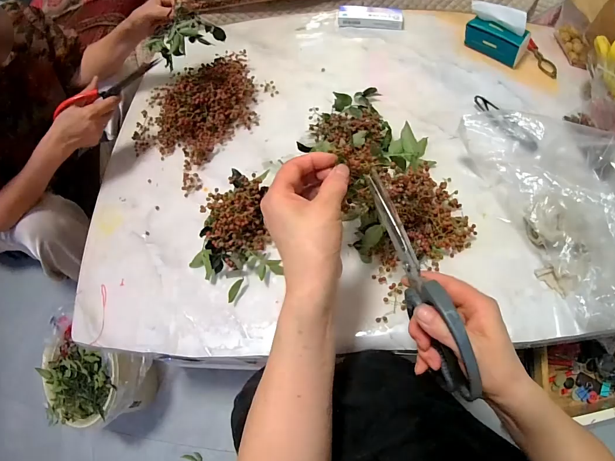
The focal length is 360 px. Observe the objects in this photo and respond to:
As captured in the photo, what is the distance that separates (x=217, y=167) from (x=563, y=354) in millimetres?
761

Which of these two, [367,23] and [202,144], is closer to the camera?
[202,144]

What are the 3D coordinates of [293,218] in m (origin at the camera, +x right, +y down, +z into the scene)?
(-0.011, -0.010, 0.291)

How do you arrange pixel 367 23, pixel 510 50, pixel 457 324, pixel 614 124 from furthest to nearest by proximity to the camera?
pixel 367 23, pixel 510 50, pixel 614 124, pixel 457 324

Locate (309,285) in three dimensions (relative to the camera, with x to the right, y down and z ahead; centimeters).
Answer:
(0.1, 4.3, 27.6)

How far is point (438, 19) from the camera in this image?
682 millimetres

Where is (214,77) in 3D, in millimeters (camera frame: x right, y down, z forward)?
(-166, -271, 580)

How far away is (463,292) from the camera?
0.28m

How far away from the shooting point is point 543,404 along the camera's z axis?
0.23 meters

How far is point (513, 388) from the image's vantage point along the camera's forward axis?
9.32 inches

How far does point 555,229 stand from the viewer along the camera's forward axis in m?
0.41

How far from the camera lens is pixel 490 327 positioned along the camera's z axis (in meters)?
0.26

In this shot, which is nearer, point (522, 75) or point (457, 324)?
point (457, 324)

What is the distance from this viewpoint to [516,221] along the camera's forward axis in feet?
1.49

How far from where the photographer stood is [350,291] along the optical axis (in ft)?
1.46

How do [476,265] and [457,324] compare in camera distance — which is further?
[476,265]

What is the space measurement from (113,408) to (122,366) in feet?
0.31

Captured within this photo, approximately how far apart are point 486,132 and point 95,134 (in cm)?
57.2

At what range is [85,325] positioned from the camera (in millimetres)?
475

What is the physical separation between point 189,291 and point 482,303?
373 millimetres

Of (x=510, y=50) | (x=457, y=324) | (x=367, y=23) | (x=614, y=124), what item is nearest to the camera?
(x=457, y=324)

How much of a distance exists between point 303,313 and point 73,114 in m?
0.48

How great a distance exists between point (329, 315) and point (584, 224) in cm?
39.6
